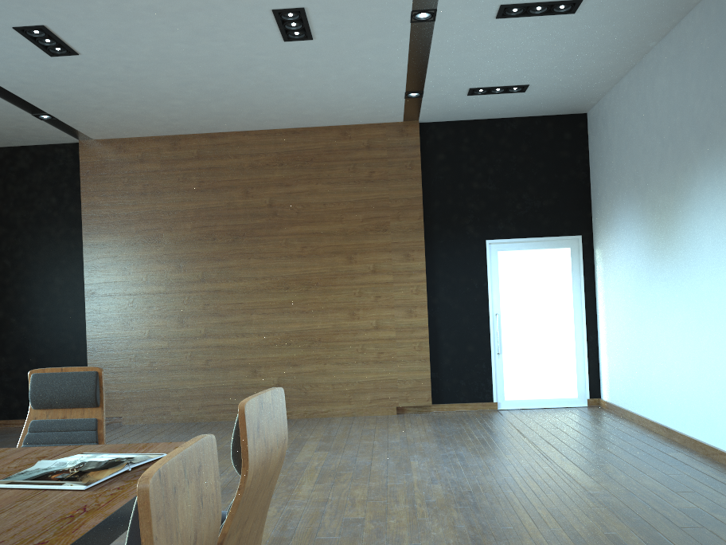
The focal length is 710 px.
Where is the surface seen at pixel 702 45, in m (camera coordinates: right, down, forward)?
(2.74, -1.83, 5.83)

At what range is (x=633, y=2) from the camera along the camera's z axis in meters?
5.79

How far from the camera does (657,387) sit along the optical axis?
23.0 feet

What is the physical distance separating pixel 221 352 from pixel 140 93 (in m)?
3.34

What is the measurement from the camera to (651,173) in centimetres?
699

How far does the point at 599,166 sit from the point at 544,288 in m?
1.63

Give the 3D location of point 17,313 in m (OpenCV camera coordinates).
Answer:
(-4.57, 0.54, 9.23)

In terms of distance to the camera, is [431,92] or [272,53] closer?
[272,53]

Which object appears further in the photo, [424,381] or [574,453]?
[424,381]

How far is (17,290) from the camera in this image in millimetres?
9244

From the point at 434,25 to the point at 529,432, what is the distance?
13.5ft

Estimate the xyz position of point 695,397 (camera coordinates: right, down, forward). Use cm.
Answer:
(289, 109, 614)

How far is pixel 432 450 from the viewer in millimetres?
6572

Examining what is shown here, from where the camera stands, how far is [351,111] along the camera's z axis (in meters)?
8.51

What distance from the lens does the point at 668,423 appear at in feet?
22.2

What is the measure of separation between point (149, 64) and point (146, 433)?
419 centimetres

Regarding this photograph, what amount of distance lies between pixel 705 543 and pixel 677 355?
117 inches

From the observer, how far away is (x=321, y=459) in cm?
638

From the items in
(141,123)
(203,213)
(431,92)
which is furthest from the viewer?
(203,213)

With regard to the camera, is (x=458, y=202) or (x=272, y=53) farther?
(x=458, y=202)

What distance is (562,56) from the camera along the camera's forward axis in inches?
275

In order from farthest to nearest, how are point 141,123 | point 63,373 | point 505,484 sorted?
point 141,123
point 505,484
point 63,373

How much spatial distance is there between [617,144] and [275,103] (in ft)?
12.6
